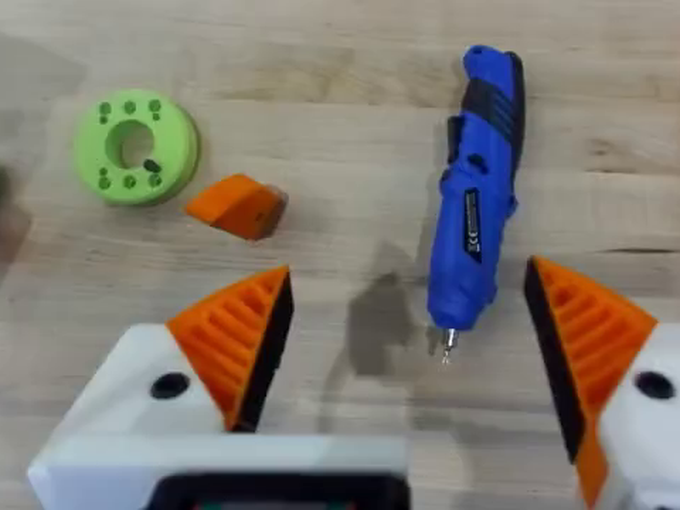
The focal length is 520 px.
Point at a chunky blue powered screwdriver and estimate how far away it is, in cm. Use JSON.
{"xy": [486, 126], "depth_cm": 36.2}
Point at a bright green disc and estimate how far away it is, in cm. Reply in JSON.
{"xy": [140, 184], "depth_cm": 38.4}
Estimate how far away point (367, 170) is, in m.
0.40
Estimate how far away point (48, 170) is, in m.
0.41
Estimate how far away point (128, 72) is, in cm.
41.6
